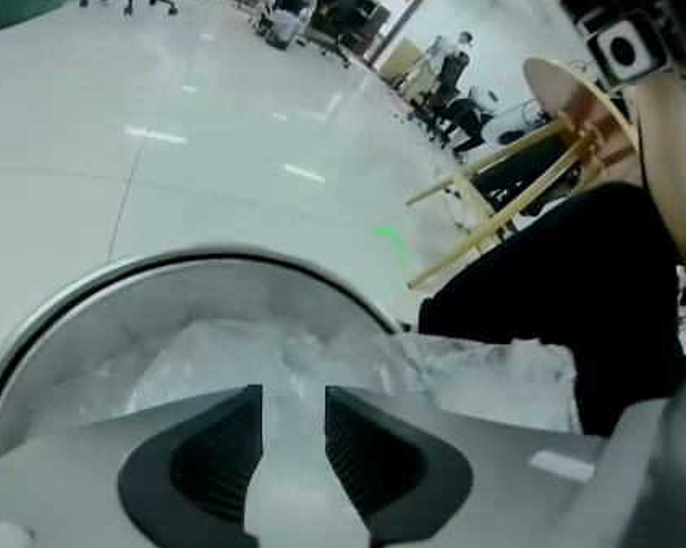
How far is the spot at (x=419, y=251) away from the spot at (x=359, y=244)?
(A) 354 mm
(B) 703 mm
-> (A)
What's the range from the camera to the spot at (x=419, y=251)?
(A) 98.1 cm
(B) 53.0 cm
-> (A)
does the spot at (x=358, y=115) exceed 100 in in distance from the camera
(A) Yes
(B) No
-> (B)
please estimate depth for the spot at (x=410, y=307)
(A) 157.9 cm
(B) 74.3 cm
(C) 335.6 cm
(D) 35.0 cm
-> (B)
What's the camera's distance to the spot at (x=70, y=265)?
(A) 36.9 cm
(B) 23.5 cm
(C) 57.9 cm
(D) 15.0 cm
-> (B)
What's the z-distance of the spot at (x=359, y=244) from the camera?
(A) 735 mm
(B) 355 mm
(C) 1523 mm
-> (A)
